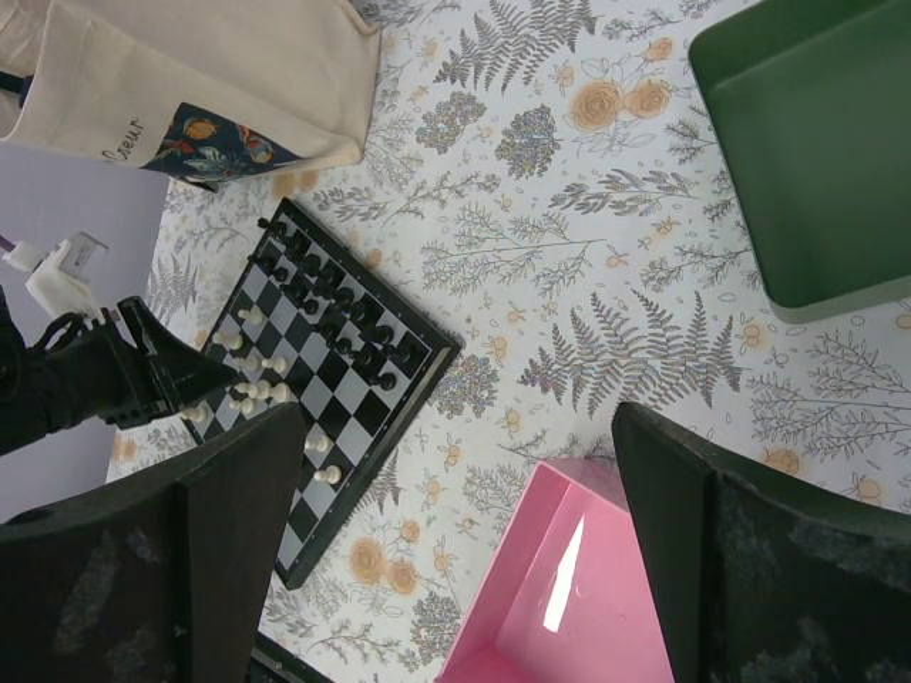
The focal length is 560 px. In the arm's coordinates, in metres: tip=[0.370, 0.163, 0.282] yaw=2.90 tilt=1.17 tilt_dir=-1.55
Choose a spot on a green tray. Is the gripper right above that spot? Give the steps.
Green tray: pixel (804, 78)
Spot straight below the gripper: (676, 450)
Error right in the picture ≈ 0.105 m
Error up in the picture ≈ 0.230 m
Picture right, in the arm's axes = (cos(yaw), sin(yaw)) = (cos(2.90), sin(2.90)) = (-0.971, 0.239)
Picture up, in the arm's axes = (-sin(yaw), cos(yaw)) = (-0.239, -0.971)
Move = error right × picture right + error up × picture up = 0.105 × (-0.971, 0.239) + 0.230 × (-0.239, -0.971) = (-0.157, -0.198) m
New position = tip + move = (0.370, 0.163) + (-0.157, -0.198) = (0.213, -0.035) m
Length of the move = √((-0.157)² + (-0.198)²) = 0.253 m
Lined up (within 0.02 m)? 0.253 ≥ 0.02, so no
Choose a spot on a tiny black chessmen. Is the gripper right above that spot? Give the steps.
Tiny black chessmen: pixel (362, 359)
Spot straight below the gripper: (676, 450)
Error right in the picture ≈ -0.255 m
Error up in the picture ≈ 0.089 m
Picture right, in the arm's axes = (cos(yaw), sin(yaw)) = (cos(2.90), sin(2.90)) = (-0.971, 0.239)
Picture up, in the arm's axes = (-sin(yaw), cos(yaw)) = (-0.239, -0.971)
Move = error right × picture right + error up × picture up = -0.255 × (-0.971, 0.239) + 0.089 × (-0.239, -0.971) = (0.226, -0.147) m
New position = tip + move = (0.370, 0.163) + (0.226, -0.147) = (0.596, 0.016) m
Length of the move = √(0.226² + (-0.147)²) = 0.270 m
Lined up (within 0.02 m)? 0.270 ≥ 0.02, so no
